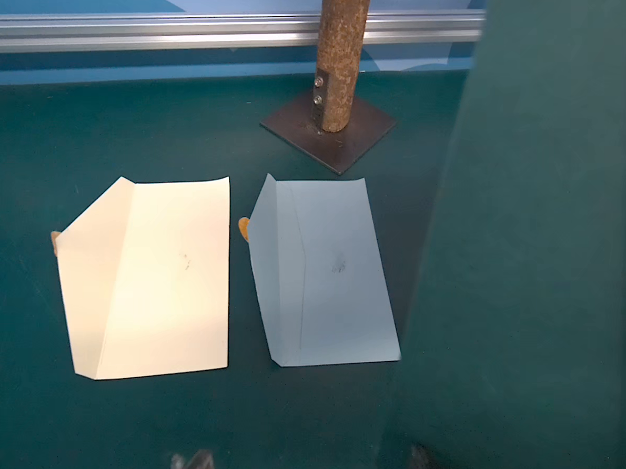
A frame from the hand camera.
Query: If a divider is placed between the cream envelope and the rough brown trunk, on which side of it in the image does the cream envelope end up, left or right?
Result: Left
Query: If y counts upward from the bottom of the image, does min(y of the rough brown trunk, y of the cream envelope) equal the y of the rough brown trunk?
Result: No
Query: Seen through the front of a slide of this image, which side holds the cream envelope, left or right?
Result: Left
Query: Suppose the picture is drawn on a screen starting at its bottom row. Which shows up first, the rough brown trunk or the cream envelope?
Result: The cream envelope
